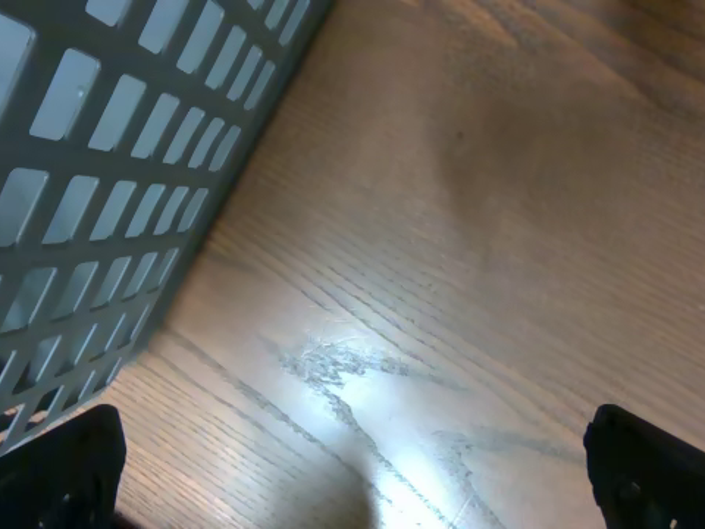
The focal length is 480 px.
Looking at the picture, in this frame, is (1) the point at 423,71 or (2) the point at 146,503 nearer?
(1) the point at 423,71

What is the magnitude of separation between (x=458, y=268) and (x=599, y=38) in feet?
0.477

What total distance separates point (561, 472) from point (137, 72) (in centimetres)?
28.6

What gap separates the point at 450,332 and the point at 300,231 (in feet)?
0.354

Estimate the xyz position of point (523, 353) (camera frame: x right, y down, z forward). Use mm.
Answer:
(97, 51, 271)

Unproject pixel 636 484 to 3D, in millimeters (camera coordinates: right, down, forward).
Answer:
(48, 37, 80)

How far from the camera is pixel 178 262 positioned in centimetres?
27.3

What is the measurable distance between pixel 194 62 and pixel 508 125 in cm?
17.1

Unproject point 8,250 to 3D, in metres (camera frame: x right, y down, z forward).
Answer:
(-0.105, -0.004, 0.144)

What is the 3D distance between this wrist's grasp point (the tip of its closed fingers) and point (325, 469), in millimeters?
220

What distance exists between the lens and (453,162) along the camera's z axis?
10.81 inches

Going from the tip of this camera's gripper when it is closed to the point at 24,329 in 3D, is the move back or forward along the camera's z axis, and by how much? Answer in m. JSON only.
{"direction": "forward", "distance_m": 0.076}

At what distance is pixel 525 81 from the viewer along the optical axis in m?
0.265

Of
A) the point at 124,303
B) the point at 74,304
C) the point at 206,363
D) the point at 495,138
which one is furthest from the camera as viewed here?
the point at 206,363

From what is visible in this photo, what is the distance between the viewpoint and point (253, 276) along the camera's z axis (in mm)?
299

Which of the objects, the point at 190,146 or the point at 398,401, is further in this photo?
the point at 398,401

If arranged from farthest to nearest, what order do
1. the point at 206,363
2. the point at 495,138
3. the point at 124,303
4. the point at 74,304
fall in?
the point at 206,363 → the point at 495,138 → the point at 124,303 → the point at 74,304

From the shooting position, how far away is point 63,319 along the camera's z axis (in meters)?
0.189

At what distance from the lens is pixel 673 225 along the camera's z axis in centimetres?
25.4

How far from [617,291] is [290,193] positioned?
0.195 meters

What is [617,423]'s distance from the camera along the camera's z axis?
0.085 metres

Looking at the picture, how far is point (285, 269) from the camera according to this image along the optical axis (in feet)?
0.967

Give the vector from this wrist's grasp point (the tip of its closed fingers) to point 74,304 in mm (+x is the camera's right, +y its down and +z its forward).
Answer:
(-112, -18, 97)

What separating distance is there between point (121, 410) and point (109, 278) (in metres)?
0.151

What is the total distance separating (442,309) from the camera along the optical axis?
0.279m

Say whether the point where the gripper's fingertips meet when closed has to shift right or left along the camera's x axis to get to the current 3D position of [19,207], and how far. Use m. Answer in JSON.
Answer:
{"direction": "left", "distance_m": 0.103}

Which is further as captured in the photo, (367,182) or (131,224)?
(367,182)
